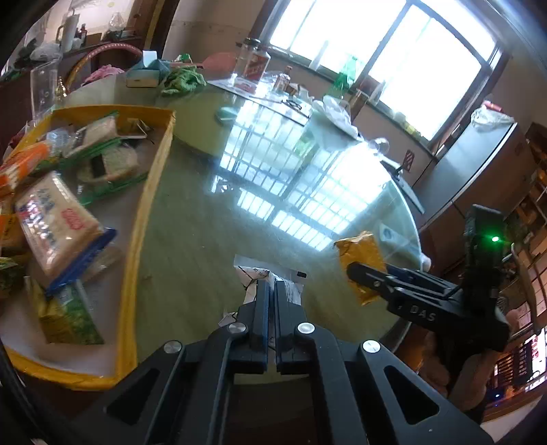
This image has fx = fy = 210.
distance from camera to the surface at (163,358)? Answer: 6 centimetres
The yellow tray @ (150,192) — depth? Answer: 16 centimetres
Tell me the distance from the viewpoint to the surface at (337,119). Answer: 57 centimetres
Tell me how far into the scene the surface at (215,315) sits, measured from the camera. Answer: 18 centimetres
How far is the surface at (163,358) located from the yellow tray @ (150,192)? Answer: 15 centimetres
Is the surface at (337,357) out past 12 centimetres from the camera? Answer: No
